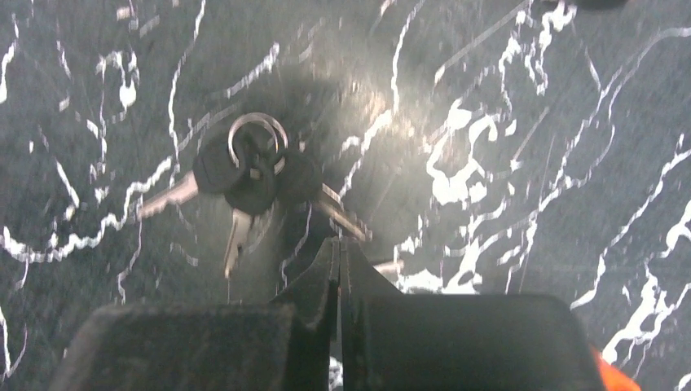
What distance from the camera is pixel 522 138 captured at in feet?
0.498

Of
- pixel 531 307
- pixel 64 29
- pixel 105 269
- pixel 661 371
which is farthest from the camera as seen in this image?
pixel 661 371

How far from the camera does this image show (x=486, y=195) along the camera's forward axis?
0.157 m

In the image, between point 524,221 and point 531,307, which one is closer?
point 531,307

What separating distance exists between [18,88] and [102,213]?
5.4 cm

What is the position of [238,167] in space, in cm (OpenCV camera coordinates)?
(-4.4, -1.3, 14.3)

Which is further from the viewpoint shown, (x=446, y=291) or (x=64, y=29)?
(x=446, y=291)

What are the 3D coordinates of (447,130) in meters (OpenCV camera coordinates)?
(0.043, -0.029, 0.148)

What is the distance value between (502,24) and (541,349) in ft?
0.464

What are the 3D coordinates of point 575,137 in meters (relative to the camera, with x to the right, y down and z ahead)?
(0.101, -0.027, 0.154)

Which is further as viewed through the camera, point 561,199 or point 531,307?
point 561,199

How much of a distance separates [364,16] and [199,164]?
3.42 inches

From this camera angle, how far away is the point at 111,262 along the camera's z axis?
15.0 centimetres

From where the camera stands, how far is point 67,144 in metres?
0.136

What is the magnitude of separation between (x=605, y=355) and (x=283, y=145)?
19.8cm

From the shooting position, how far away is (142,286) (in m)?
0.154

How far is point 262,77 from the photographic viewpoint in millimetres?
137

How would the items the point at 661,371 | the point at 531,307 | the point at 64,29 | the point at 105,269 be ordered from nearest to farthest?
1. the point at 531,307
2. the point at 64,29
3. the point at 105,269
4. the point at 661,371

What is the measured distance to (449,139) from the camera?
149 millimetres

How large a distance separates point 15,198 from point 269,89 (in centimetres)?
11.1

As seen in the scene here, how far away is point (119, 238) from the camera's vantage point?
14.7 centimetres

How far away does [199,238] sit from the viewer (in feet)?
0.493

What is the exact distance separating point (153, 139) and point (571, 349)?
14.8 cm
